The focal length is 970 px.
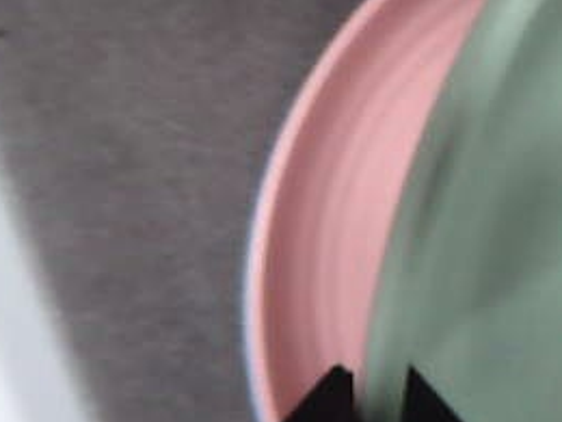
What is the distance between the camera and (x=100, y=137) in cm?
24.4

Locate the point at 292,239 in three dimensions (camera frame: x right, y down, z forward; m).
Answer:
(0.003, 0.006, 0.225)

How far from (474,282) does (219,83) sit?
0.438 ft

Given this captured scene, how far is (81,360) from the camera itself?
24.6cm

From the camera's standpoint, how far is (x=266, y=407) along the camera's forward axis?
22.1cm

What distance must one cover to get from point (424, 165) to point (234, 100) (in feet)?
0.491

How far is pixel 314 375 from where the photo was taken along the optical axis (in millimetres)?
230

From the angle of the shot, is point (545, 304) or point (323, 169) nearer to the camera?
point (545, 304)

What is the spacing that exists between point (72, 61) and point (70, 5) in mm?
14

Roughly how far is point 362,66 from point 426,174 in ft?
0.405

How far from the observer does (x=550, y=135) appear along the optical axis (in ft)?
0.404

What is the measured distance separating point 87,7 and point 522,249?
152 millimetres

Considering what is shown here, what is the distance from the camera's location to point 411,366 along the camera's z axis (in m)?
0.117

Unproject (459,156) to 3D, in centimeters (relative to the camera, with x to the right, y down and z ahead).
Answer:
(1.9, -0.6, 10.1)

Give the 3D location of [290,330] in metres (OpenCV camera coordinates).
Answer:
(0.002, 0.027, 0.226)

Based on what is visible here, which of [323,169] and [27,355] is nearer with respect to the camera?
[323,169]

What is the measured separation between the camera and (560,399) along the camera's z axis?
0.134 m

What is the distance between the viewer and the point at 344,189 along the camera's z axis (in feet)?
0.753

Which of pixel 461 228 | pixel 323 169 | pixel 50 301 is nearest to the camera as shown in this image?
pixel 461 228

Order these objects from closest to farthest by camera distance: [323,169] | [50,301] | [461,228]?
[461,228] → [323,169] → [50,301]

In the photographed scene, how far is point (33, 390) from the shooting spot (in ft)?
0.807

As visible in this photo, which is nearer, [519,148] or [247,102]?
[519,148]

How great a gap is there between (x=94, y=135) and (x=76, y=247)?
0.092ft
